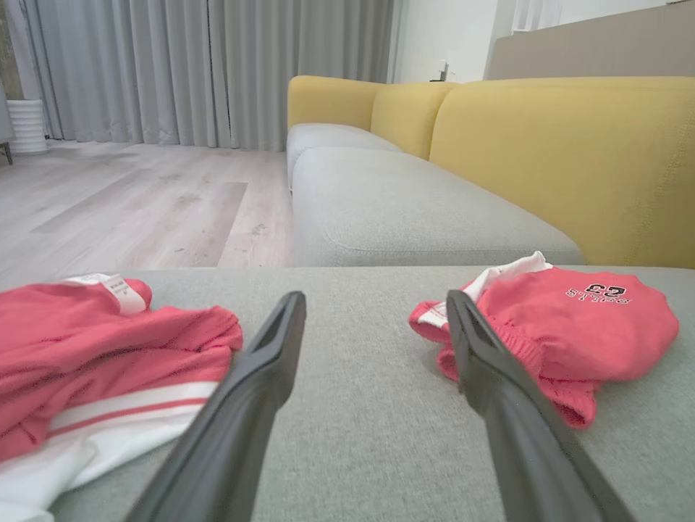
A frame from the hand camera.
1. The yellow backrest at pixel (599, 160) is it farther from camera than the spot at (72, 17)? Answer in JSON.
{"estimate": false}
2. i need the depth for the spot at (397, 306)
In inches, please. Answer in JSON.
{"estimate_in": 13.5}
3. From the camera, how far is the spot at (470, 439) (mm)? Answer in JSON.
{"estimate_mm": 205}
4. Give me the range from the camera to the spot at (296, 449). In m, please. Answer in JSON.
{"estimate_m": 0.197}
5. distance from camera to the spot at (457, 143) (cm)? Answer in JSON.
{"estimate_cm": 136.0}
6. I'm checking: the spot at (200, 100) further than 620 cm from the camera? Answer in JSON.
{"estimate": false}
